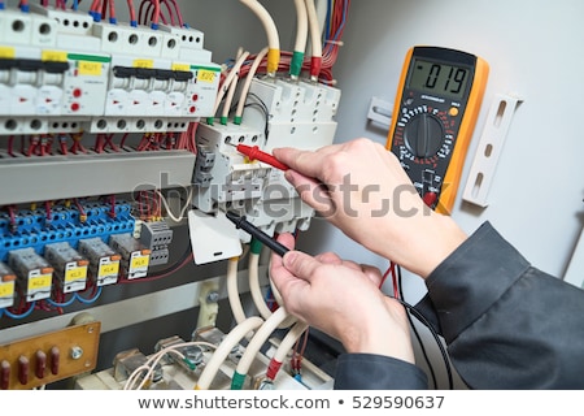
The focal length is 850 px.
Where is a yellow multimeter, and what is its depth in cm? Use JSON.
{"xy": [436, 118], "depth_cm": 94.5}
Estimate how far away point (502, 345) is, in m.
0.712
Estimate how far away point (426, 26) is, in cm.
98.3
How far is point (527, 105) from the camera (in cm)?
91.1
